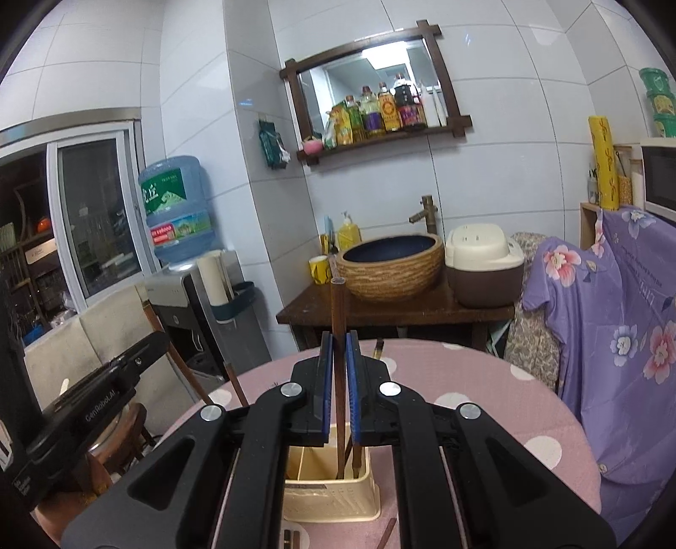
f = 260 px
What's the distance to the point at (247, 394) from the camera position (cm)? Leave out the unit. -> 52.0
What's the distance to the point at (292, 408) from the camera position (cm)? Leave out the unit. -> 7.0
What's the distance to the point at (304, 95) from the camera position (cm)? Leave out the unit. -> 102.9
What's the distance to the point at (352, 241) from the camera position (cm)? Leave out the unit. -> 115.5
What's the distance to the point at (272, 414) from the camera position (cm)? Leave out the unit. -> 6.4
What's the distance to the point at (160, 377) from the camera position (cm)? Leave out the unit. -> 87.9
